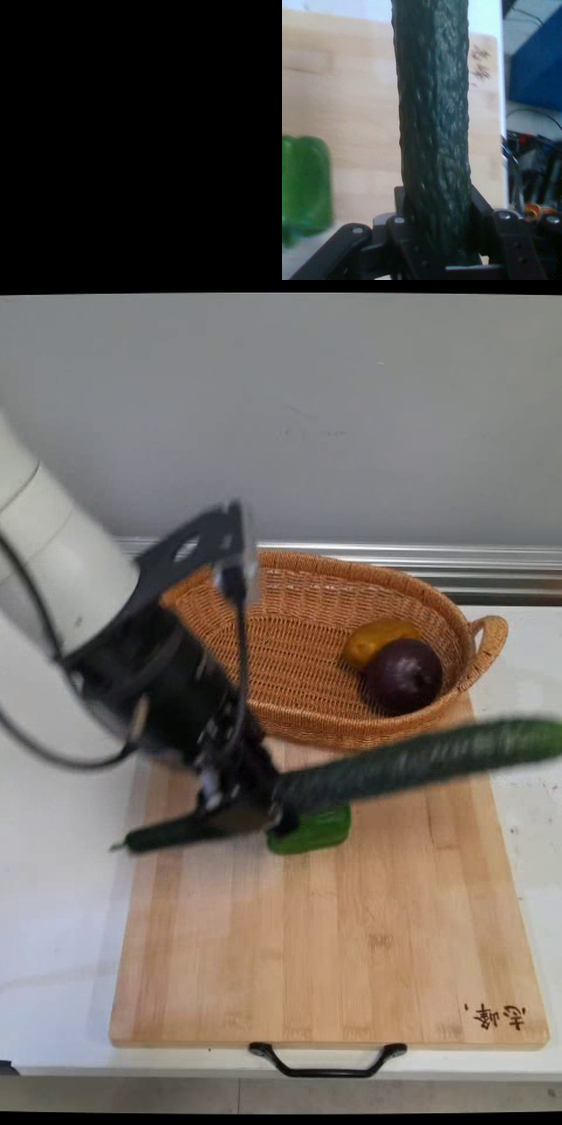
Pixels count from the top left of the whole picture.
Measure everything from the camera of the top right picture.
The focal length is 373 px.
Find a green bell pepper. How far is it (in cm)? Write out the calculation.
Location: (291, 186)
Endpoints: (290, 136), (290, 247)
Size in pixels = 247 - 136 = 111 px
True size: about 8.7 cm
Distance = focal length * true size / size in pixels = 373 * 8.7 / 111 = 29.2 cm
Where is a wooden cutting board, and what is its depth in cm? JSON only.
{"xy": [355, 78], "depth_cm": 37.5}
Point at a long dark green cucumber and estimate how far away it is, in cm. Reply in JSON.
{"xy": [434, 120], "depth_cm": 14.8}
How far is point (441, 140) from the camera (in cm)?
14.9
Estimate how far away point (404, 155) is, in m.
0.158
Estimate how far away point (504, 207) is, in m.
0.355
